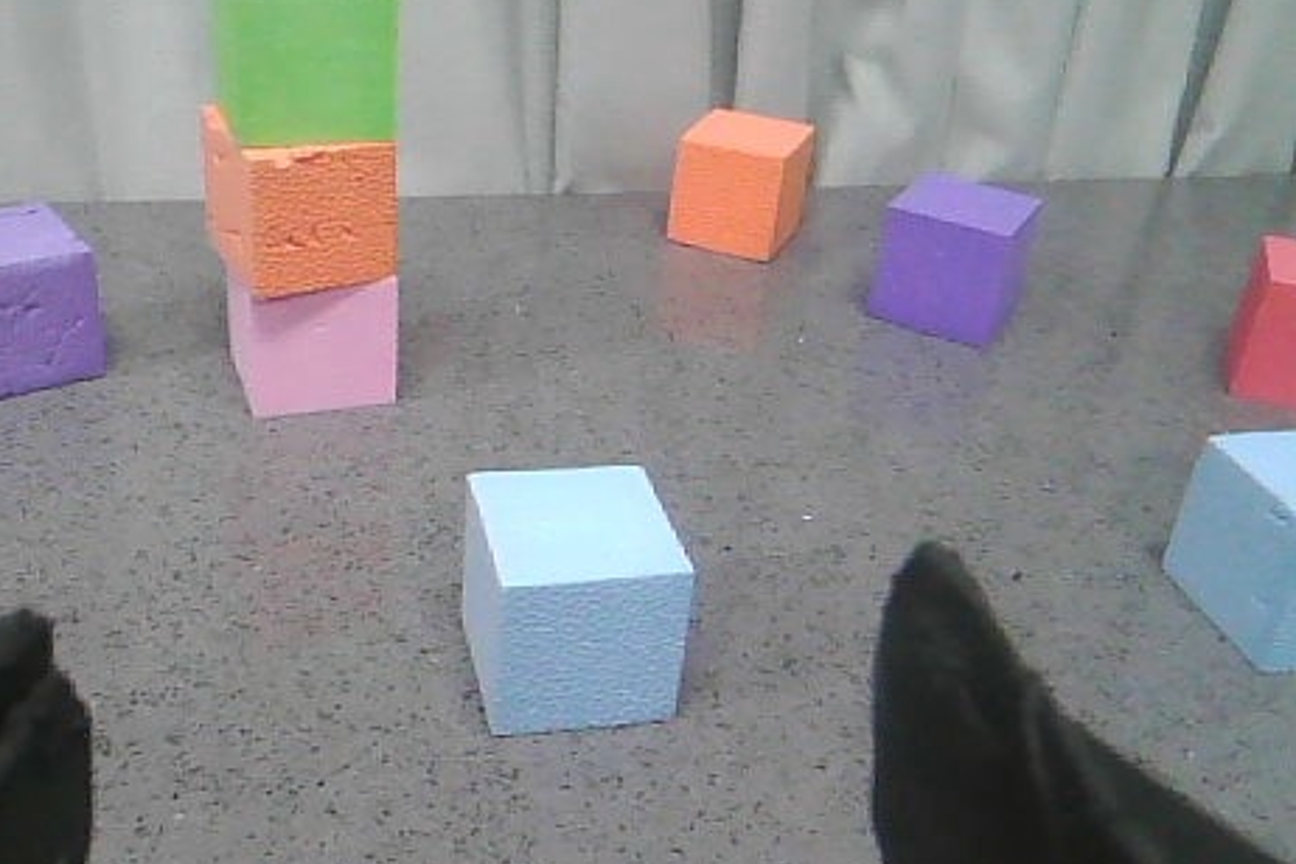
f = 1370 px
Would carrying the orange cube seen at (x=744, y=161) to the green cube seen at (x=301, y=15) move it farther from the camera or closer to the camera? -> closer
Imagine someone sliding the orange cube seen at (x=744, y=161) over to the green cube seen at (x=301, y=15). Right or left, in the image? -> left
Is the orange cube seen at (x=744, y=161) sitting left or right of the pink cube seen at (x=315, y=352) in the photo? -> right
